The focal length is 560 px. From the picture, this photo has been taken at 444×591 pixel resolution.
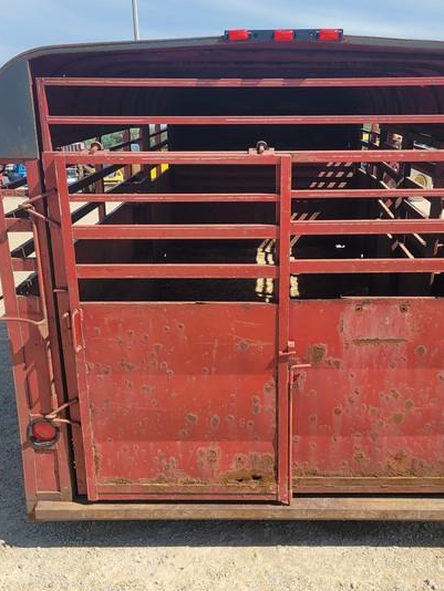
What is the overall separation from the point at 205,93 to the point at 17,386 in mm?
4996

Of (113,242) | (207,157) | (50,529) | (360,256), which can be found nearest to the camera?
(207,157)

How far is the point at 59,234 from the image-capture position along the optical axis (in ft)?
10.5

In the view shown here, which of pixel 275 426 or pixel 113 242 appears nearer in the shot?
pixel 275 426

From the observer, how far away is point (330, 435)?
341cm

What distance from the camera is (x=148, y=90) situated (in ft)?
20.7

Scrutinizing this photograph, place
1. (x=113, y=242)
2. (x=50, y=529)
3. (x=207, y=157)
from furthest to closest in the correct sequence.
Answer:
(x=113, y=242) → (x=50, y=529) → (x=207, y=157)

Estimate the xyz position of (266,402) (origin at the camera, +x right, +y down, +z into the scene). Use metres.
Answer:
(0.27, 0.64, 3.34)

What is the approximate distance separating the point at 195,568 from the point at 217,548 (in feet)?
0.71

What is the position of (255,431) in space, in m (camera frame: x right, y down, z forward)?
(0.20, 0.82, 3.40)

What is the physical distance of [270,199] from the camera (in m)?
3.03

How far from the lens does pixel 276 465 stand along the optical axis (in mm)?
3454

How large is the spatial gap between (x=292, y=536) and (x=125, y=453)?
1261 millimetres

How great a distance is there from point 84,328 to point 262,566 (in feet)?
6.01

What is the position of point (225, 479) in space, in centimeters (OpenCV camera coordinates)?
(2, 115, 351)

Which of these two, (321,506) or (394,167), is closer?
(321,506)

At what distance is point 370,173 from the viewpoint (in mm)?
7490

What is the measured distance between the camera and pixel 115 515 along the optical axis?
3538mm

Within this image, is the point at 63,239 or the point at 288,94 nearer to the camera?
the point at 63,239

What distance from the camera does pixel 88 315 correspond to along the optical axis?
3.30 metres

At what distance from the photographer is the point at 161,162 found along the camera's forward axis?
118 inches

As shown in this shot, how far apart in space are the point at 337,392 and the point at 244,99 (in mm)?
5063

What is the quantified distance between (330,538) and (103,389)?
1.80 meters
